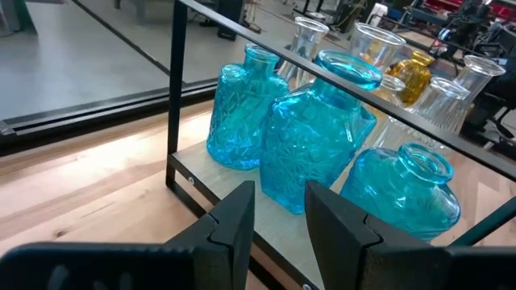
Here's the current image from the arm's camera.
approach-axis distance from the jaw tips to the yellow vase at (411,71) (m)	0.309
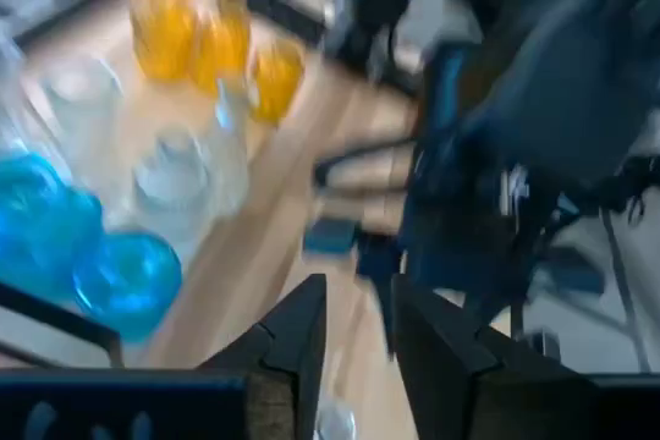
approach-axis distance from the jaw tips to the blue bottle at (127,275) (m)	0.133
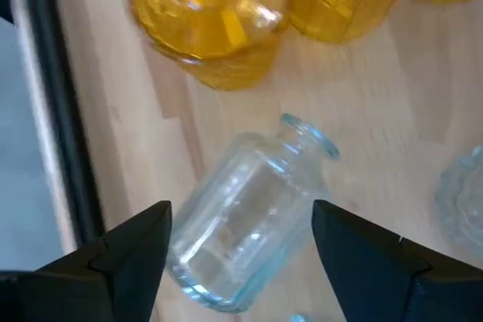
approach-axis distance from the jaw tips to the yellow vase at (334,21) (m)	0.066
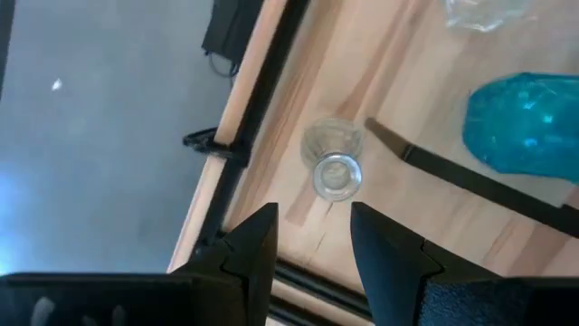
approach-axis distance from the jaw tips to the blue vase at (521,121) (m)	0.083
